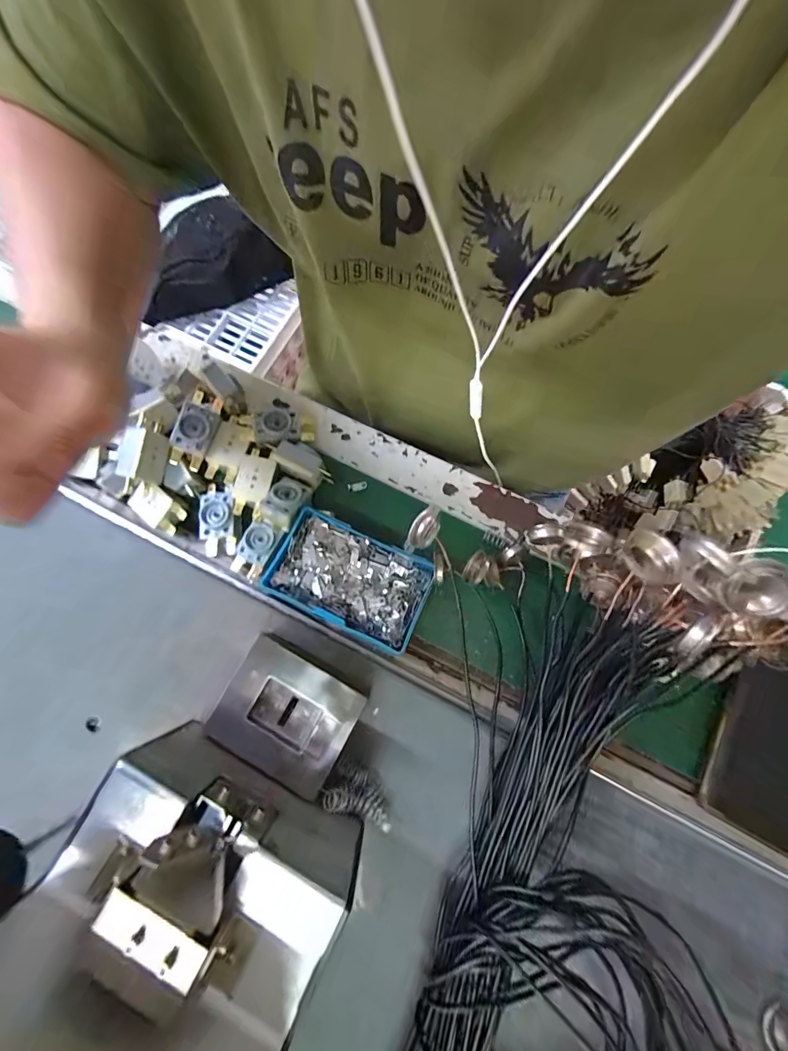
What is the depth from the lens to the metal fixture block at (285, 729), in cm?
25.6
